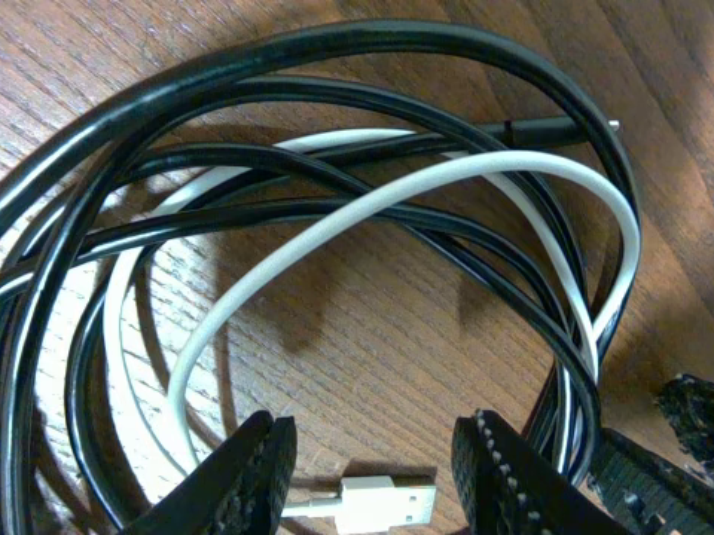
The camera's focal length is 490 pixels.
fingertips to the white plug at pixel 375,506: 2 in
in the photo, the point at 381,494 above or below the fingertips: below
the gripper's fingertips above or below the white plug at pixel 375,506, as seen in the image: above
